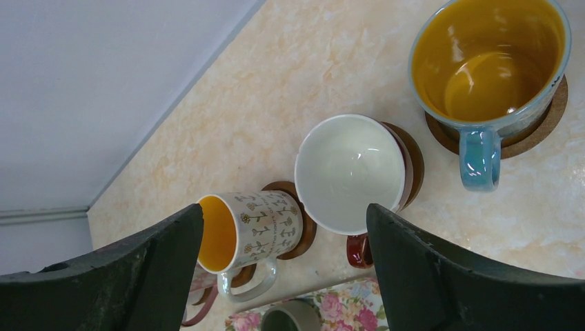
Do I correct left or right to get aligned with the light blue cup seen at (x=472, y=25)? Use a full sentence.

In the photo, the light blue cup seen at (x=472, y=25) is found to the right of the gripper.

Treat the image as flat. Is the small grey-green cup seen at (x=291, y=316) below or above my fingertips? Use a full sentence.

In the image, the small grey-green cup seen at (x=291, y=316) is below the fingertips.

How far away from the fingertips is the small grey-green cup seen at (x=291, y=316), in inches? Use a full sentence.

The straight-line distance between the gripper tips and the small grey-green cup seen at (x=291, y=316) is 10.9 in.

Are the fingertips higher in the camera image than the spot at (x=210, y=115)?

No.

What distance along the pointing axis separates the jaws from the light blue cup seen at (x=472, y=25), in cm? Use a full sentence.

The approach depth from the fingertips to the light blue cup seen at (x=472, y=25) is about 13.9 cm.

